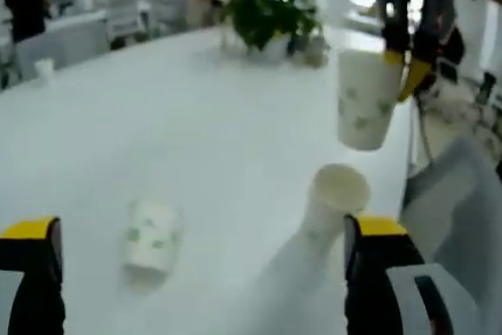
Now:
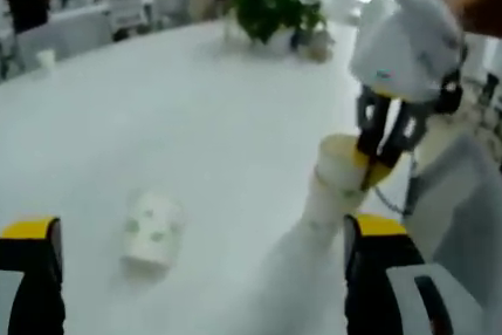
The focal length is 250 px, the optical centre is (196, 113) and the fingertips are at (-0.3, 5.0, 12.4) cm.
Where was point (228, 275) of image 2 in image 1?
[227, 280]
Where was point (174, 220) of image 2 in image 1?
[173, 228]
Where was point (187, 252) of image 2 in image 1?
[186, 257]
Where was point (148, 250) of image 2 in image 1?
[148, 256]
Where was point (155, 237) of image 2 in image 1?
[155, 244]
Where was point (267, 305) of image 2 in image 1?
[267, 309]
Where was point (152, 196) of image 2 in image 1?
[152, 204]
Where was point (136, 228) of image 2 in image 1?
[137, 237]
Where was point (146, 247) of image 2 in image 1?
[147, 254]
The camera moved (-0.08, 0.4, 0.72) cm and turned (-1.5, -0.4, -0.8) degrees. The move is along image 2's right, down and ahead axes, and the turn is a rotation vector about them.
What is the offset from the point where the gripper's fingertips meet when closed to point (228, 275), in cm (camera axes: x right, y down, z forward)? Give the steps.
Match in image 1: (227, 280)
Lens distortion: too large to triangulate
Depth ~ 24.4 cm
Right of the camera ~ 3.7 cm
Down from the camera ~ 18.8 cm
Offset = (right, down, depth) - fingertips = (3.7, 18.8, 24.4) - (-0.3, 5.0, 12.4) = (4.0, 13.8, 12.0) cm
Would closing now pinch that exact spot? no
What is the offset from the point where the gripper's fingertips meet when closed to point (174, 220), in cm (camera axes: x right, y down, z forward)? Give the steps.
Match in image 1: (173, 228)
Lens distortion: small
Corrected for the turn = (173, 228) rotated by (1.5, 0.4, 0.8) degrees = (173, 220)
Disparity in x = 173 - 174 = -1 px, too small to triangulate
Depth ~ 27.6 cm
Right of the camera ~ -2.7 cm
Down from the camera ~ 12.6 cm
Offset = (right, down, depth) - fingertips = (-2.7, 12.6, 27.6) - (-0.3, 5.0, 12.4) = (-2.4, 7.6, 15.2) cm
Would closing now pinch that exact spot? no
